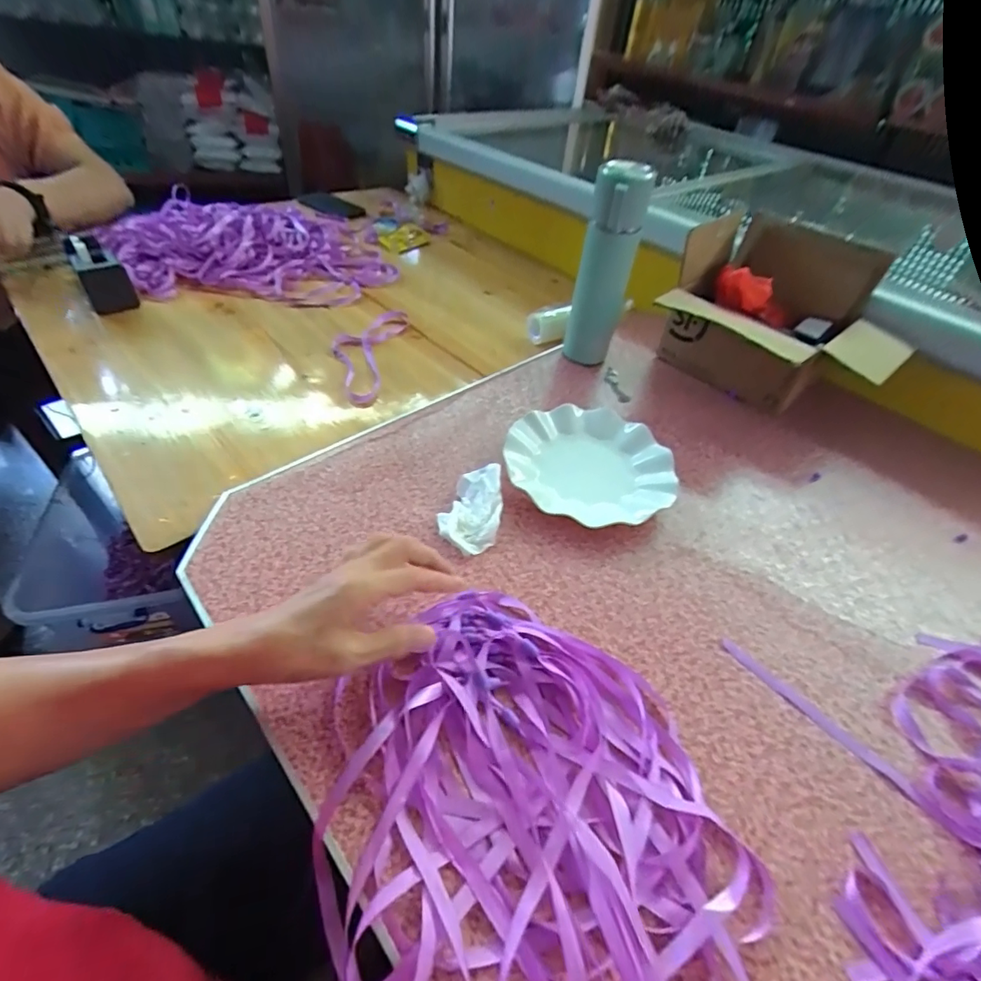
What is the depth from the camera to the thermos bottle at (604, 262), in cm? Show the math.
Edges: (629, 160), (578, 364)
True span across the view ≈ 27.5 cm
Span in the image = √((629 − 578)² + (364 − 160)²) = 210 px
Focal length ≈ 490 px
Distance = focal length × true span / span in the image = 490 × 27.5 / 210 = 64.2 cm
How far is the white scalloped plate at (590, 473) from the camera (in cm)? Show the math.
Edges: (506, 436), (676, 496)
True span across the view ≈ 20.2 cm
Span in the image = √((676 − 506)² + (496 − 436)²) = 180 px
Distance = focal length × true span / span in the image = 490 × 20.2 / 180 = 55.0 cm
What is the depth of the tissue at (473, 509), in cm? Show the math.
Edges: (500, 465), (451, 544)
True span across the view ≈ 9.4 cm
Span in the image = √((500 − 451)² + (544 − 465)²) = 93 px
Distance = focal length × true span / span in the image = 490 × 9.4 / 93 = 49.5 cm
